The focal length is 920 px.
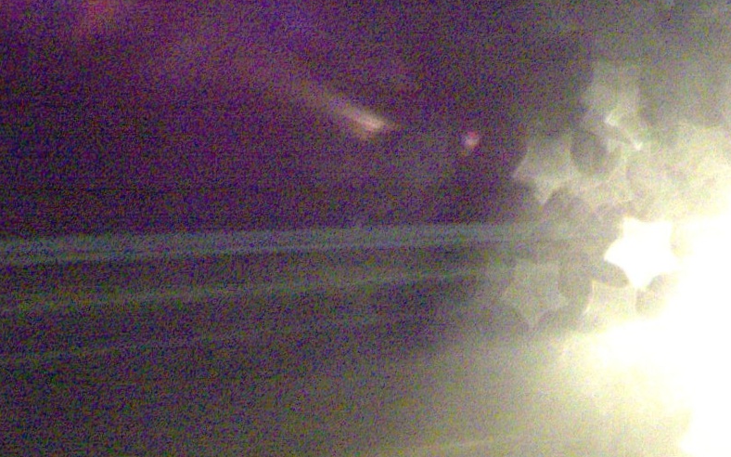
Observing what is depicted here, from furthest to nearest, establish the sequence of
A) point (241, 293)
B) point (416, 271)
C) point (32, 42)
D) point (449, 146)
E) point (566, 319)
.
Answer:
point (449, 146) > point (32, 42) > point (416, 271) > point (241, 293) > point (566, 319)

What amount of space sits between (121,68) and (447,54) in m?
7.93

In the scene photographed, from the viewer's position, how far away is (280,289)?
12.6 metres

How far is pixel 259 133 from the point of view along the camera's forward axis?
21.9 metres

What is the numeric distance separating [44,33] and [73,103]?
5.36ft

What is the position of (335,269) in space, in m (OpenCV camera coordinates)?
(-0.39, 0.56, 13.63)

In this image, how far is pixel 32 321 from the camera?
10103mm

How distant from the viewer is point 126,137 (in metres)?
18.4

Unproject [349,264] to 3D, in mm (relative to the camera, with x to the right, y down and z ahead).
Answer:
(-198, 513, 14092)

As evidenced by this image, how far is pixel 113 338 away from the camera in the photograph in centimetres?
893

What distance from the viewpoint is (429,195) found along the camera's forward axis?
64.2 ft

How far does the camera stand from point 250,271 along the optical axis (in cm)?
1344

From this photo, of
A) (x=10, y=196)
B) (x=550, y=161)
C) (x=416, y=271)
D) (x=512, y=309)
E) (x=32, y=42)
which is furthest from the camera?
(x=550, y=161)

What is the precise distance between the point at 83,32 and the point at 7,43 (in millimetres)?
1454

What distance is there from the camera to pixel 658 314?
31.5ft

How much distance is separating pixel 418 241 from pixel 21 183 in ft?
23.1

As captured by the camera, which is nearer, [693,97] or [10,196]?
[10,196]

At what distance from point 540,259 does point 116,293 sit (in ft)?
22.3

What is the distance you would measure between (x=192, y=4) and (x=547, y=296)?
38.0 feet

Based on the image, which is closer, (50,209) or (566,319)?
(566,319)

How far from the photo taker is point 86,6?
716 inches

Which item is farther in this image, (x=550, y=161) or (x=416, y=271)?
(x=550, y=161)

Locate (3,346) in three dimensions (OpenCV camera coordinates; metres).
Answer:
(-3.04, 0.95, 8.70)
